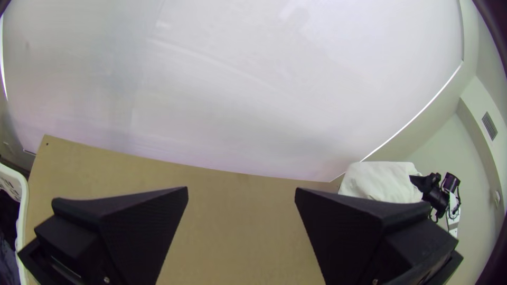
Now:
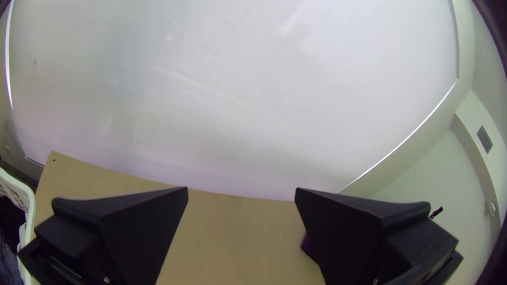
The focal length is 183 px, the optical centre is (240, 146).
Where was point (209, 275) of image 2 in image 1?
[215, 261]
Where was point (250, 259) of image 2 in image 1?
[258, 242]
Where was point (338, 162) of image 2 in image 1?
[346, 140]
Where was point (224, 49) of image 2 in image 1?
[225, 14]
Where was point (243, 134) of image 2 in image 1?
[247, 107]
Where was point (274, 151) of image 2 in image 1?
[281, 126]
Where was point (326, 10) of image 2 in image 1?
out of view
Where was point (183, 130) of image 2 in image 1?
[183, 104]
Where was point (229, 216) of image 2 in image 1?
[235, 195]
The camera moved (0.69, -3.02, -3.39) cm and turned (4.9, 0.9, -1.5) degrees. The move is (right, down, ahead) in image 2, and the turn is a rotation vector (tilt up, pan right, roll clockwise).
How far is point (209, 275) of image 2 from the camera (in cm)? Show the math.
In image 1: (215, 261)
Lens distortion: too large to triangulate
Depth ≈ 36.5 cm
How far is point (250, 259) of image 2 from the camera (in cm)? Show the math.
In image 1: (258, 242)
Lens distortion: too large to triangulate
Depth ≈ 45.6 cm
